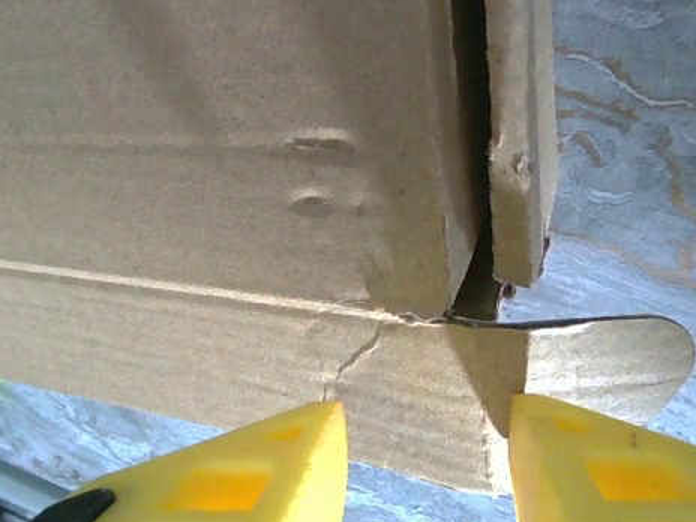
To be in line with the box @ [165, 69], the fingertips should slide four centimetres left.
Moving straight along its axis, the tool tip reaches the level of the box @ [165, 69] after three centimetres.
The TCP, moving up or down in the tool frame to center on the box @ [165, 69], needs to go five centimetres up.
